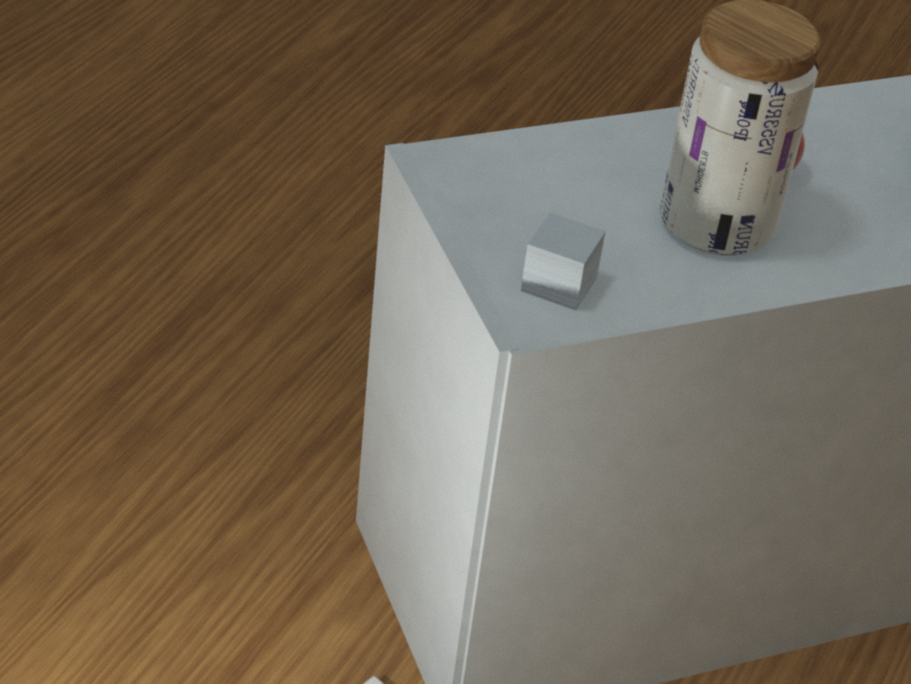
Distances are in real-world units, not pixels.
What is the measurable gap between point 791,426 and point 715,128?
212 millimetres

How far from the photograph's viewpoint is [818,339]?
108.0 cm

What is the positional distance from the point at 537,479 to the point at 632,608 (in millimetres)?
168

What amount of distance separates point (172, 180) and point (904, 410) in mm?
761

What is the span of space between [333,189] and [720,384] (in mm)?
668

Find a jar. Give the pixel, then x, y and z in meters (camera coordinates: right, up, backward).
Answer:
(739, 126), at (0.159, 0.120, -1.014)

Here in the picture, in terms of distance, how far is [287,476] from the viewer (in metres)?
1.387

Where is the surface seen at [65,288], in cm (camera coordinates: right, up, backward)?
(-32.8, 4.5, -152.7)

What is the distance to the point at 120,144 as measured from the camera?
1.688 metres

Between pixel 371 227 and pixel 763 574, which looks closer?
pixel 763 574

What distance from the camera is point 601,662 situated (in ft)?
4.022

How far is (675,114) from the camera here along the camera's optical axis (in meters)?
1.189

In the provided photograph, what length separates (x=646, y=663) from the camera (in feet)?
4.087

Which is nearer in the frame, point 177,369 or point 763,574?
point 763,574

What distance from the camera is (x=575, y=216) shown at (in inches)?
43.16

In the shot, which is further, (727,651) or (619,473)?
(727,651)

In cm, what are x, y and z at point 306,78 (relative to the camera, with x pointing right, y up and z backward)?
(-14.8, 26.1, -179.8)

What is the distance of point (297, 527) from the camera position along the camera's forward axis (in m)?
1.348
